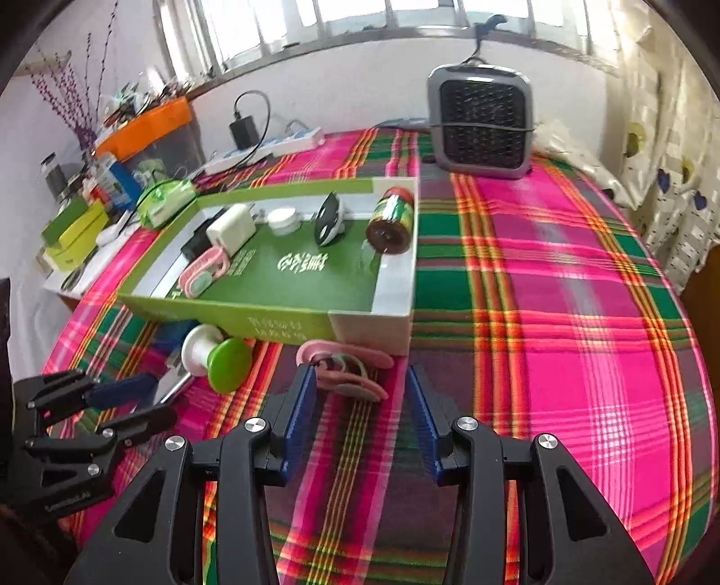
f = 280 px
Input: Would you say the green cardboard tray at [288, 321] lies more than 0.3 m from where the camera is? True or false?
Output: false
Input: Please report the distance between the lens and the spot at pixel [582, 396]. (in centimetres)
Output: 10.7 cm
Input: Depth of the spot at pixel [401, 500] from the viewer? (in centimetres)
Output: 9.8 cm
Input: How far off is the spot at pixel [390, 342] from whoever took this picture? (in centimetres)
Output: 13.9 cm
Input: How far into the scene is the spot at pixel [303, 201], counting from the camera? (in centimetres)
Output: 24.5 cm
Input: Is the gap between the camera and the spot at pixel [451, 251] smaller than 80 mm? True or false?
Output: false
